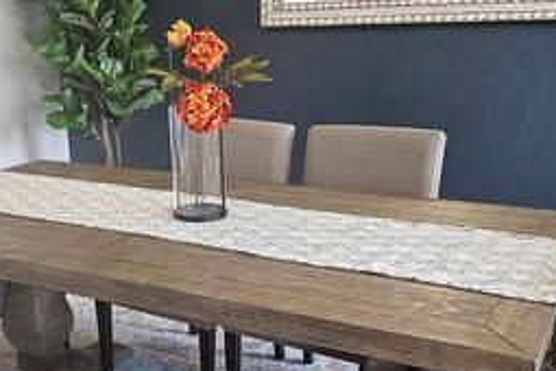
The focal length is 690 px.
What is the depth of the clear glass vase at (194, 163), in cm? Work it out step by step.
Endpoints: (173, 106), (178, 219)
Actual size ≈ 32.1 cm
Size in the image = √((178 - 173)² + (219 - 106)²) = 113 px
Depth = focal length · actual size / size in the image = 690 · 32.1 / 113 = 196.0 cm
